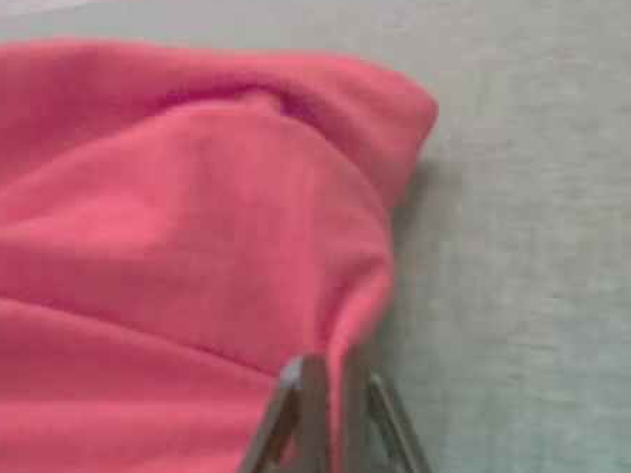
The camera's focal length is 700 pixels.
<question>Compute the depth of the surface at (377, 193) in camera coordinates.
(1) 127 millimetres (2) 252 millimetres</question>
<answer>(1) 127 millimetres</answer>
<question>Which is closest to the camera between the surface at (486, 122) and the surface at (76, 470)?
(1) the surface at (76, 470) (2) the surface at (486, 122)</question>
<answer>(1) the surface at (76, 470)</answer>
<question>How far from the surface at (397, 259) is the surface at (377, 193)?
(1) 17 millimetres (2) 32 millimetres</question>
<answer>(1) 17 millimetres</answer>
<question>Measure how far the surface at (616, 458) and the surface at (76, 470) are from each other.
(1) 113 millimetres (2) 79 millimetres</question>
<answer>(2) 79 millimetres</answer>
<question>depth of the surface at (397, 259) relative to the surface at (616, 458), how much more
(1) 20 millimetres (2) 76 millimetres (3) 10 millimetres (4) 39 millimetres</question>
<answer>(4) 39 millimetres</answer>
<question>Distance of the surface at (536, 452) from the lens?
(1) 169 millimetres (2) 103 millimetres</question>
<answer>(2) 103 millimetres</answer>
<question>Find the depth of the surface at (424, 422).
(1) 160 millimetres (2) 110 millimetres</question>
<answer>(2) 110 millimetres</answer>
